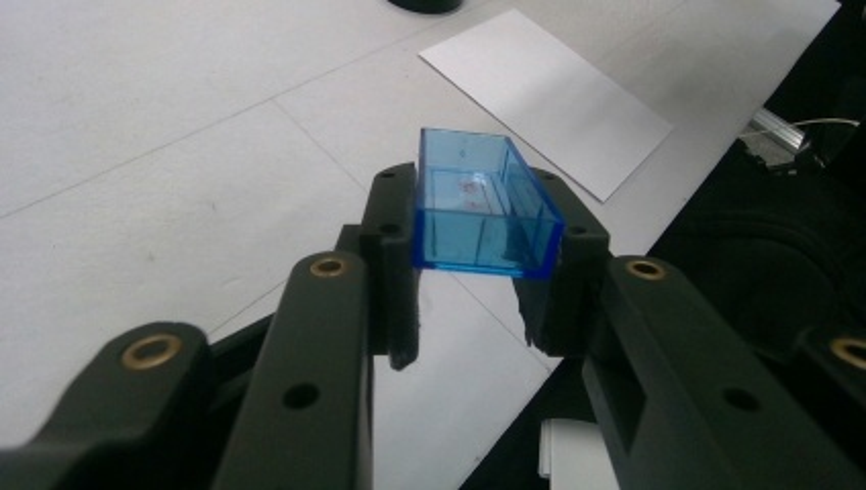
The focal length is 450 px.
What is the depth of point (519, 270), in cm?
9.0
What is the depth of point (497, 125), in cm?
26.7
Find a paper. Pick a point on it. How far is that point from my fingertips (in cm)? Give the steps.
Where the fingertips would meet: pixel (452, 226), depth ~ 10.8 cm
Paper: pixel (540, 86), depth ~ 29.3 cm
Forward = object depth - fingertip depth = 29.3 - 10.8 = 18.5 cm
Right of the fingertips ~ 6.6 cm
Down from the fingertips ~ -10.0 cm
Distance = sqrt(forward**2 + right**2 + down**2) = sqrt(18.5**2 + 6.6**2 + (-10.0)**2) = 22.0 cm
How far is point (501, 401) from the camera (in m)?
0.18
